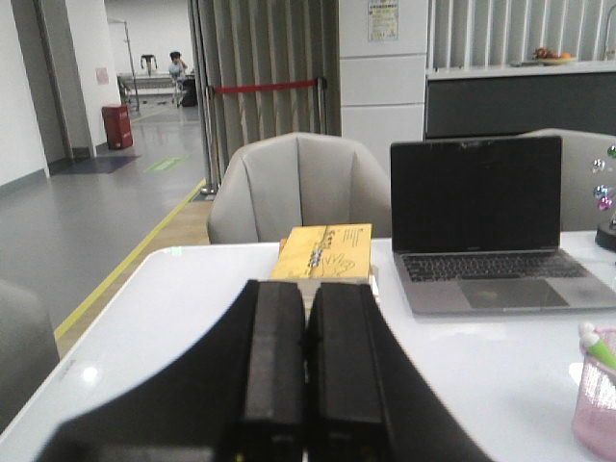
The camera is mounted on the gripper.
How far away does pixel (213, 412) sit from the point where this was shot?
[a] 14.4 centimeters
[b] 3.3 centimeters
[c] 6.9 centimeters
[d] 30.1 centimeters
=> c
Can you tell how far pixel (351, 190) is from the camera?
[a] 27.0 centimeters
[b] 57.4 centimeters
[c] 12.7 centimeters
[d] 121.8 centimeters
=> d
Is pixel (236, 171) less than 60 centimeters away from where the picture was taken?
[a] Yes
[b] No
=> b
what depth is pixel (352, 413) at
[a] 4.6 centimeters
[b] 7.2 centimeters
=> b
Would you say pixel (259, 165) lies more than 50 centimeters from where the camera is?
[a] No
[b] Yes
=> b
